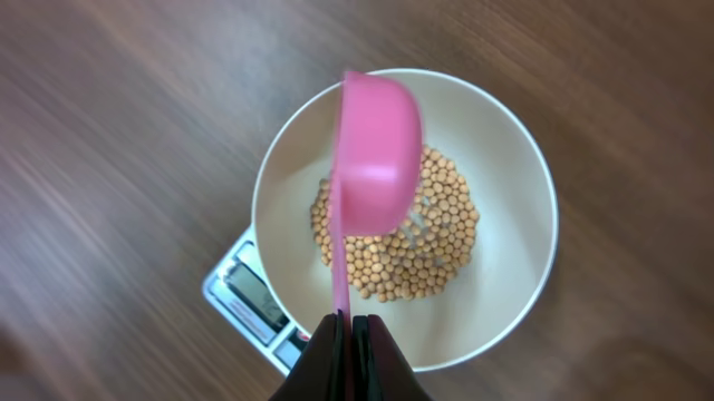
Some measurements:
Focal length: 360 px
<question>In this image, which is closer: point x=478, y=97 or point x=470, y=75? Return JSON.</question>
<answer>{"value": "point x=478, y=97"}</answer>
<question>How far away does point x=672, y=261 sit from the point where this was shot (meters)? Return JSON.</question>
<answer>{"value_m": 0.290}</answer>
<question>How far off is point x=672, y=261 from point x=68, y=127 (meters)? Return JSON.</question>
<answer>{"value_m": 0.522}</answer>
